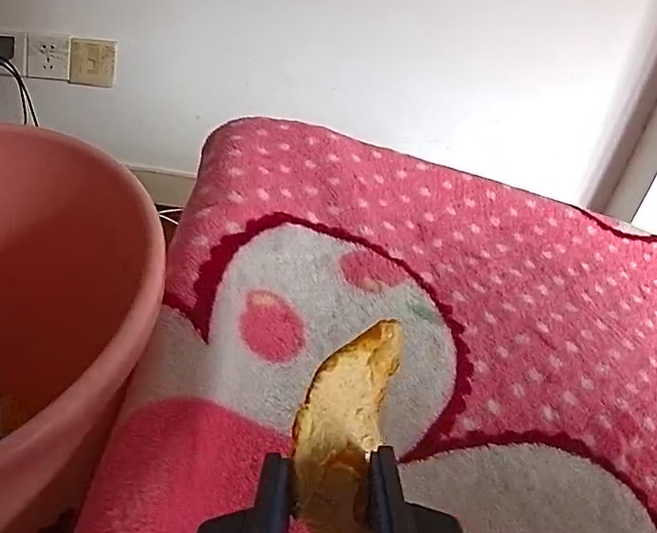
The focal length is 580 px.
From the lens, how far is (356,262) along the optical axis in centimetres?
27.5

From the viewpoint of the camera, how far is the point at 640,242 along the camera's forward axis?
351 mm

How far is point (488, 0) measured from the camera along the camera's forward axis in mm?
877

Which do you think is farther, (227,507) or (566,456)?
(566,456)

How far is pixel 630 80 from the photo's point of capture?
3.104 feet

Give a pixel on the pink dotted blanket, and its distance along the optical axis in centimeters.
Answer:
(564, 339), 26.9 centimeters

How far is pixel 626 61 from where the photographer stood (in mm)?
922

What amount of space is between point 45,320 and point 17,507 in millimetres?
161

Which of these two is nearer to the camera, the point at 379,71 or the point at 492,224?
the point at 492,224

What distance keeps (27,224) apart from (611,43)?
989 millimetres

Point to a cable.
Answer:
(25, 97)

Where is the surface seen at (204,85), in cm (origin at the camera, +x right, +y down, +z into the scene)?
(-21.6, -32.1, 97.9)

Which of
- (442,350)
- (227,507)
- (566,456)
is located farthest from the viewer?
(442,350)

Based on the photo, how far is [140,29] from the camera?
2.981 ft

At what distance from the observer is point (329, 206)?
0.983 feet

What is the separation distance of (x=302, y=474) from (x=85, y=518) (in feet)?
0.244

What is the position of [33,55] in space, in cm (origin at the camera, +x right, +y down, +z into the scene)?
(-52.9, -39.3, 91.4)

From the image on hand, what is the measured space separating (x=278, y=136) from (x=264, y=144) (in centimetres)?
1.3

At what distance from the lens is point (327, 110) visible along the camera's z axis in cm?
101.2
